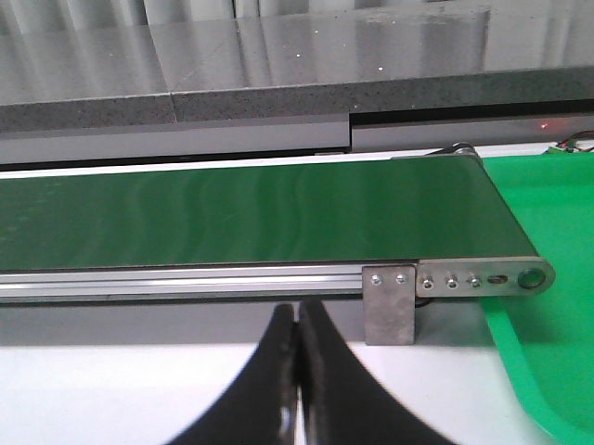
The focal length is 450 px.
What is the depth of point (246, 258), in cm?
30.2
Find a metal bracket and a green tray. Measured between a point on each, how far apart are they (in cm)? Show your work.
Metal bracket: pixel (390, 304), depth ≈ 29.7 cm
Green tray: pixel (548, 278), depth ≈ 27.3 cm
Offset in the image plane ≈ 9.1 cm
Depth offset = 29.7 − 27.3 = 2.4 cm
Distance = √(offset in the image plane² + depth offset²) = √(9.1² + 2.4²) = 9.4 cm
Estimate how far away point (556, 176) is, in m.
0.459
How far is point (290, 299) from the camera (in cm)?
36.2
